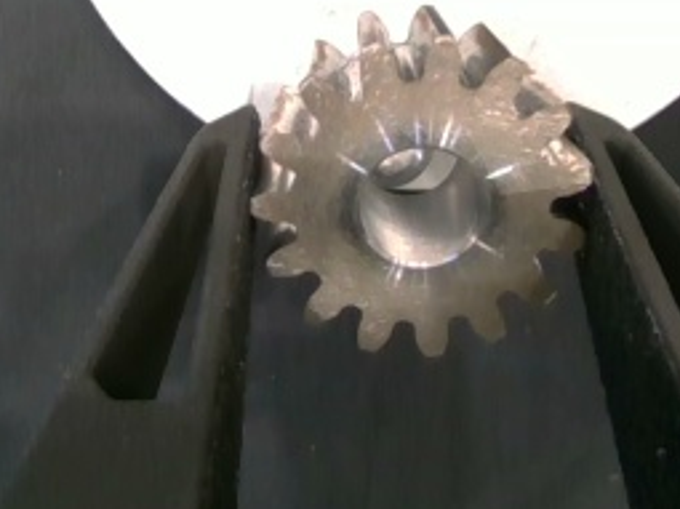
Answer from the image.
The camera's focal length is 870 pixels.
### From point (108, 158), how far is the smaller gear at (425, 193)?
From point (108, 158) to the smaller gear at (425, 193) it is 8.9cm.

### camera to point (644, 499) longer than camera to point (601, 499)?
No

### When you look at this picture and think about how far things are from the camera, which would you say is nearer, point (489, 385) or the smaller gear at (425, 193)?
Of point (489, 385) and the smaller gear at (425, 193), the camera is closer to the smaller gear at (425, 193).

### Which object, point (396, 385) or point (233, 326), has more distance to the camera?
Measured from the camera, the farther of point (396, 385) and point (233, 326) is point (396, 385).

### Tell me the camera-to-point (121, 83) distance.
Along the camera's viewing axis, point (121, 83) is 16.7cm out.

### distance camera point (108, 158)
From where the picture was taken, point (108, 158) is about 17.3cm away.

